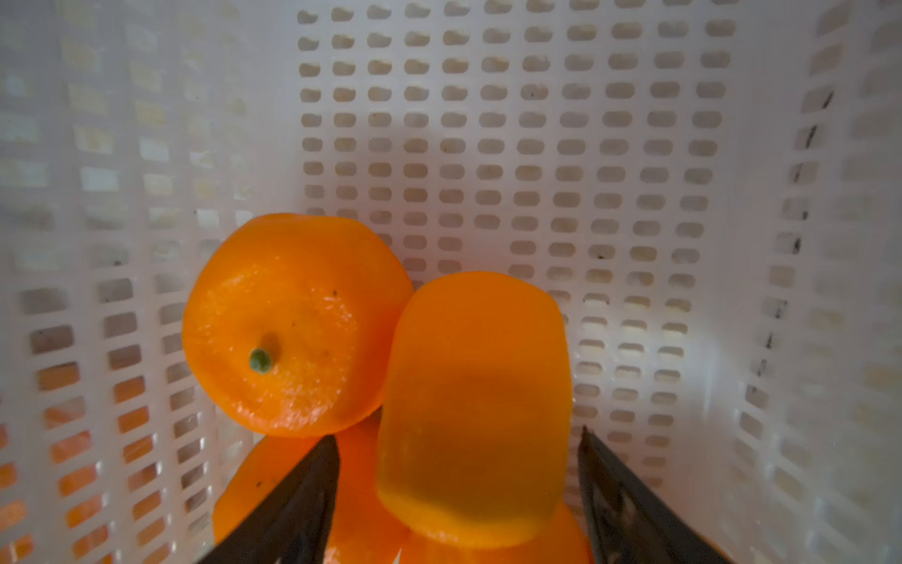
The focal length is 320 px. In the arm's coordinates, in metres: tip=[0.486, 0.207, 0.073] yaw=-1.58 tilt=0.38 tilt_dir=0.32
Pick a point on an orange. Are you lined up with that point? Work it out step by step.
Orange: pixel (478, 342)
Where the gripper would land: (470, 378)
Offset right in the image ≈ 0.007 m
Offset up in the image ≈ 0.036 m
Image right, in the arm's axes = (cos(yaw), sin(yaw)) = (cos(-1.58), sin(-1.58)) = (-0.009, -1.000)
Image up, in the arm's axes = (-sin(yaw), cos(yaw)) = (1.000, -0.009)
Move = offset right * image right + offset up * image up = 0.007 * (-0.009, -1.000) + 0.036 * (1.000, -0.009) = (0.036, -0.007) m
New position = tip + move = (0.486, 0.207) + (0.036, -0.007) = (0.522, 0.200) m
Length of the move = sqrt(0.036^2 + (-0.007)^2) = 0.037 m
Lined up (within 0.02 m)? 0.037 >= 0.02, so no
